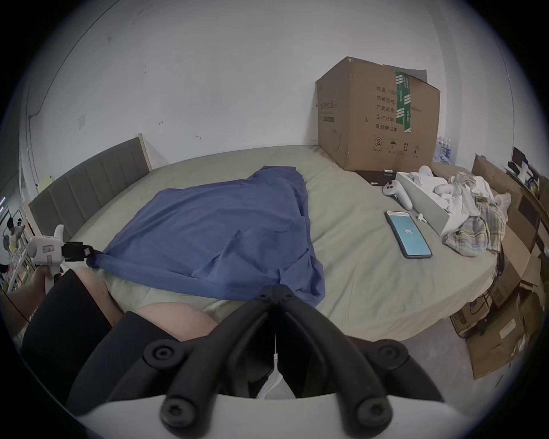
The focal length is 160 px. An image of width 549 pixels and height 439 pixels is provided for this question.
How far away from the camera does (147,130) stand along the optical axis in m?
1.020

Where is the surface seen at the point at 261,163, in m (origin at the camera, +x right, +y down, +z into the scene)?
(-0.064, -0.288, 0.793)

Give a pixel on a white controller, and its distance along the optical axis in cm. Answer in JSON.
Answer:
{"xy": [395, 191], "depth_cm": 42.3}

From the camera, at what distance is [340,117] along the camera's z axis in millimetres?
615

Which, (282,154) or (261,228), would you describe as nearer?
(261,228)

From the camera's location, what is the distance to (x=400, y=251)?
271 mm

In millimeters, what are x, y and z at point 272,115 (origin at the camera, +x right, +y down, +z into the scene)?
(-10, -763, 1035)

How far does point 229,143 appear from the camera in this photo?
1.155m

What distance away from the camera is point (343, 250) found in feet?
0.970

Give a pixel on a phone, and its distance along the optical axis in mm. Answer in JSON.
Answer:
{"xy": [408, 234], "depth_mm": 298}

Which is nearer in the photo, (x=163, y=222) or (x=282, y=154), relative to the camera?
(x=163, y=222)

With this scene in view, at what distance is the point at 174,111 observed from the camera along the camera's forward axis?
96.3 cm

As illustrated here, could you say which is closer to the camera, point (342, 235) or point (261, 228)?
point (342, 235)

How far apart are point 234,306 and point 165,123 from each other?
1.512 metres

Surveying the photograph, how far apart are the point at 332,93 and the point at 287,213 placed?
72.1cm

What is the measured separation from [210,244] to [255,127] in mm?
1058

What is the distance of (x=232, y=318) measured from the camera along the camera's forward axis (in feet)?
0.227

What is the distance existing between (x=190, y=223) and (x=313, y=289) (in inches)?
14.00

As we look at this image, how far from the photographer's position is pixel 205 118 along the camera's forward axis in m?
1.030
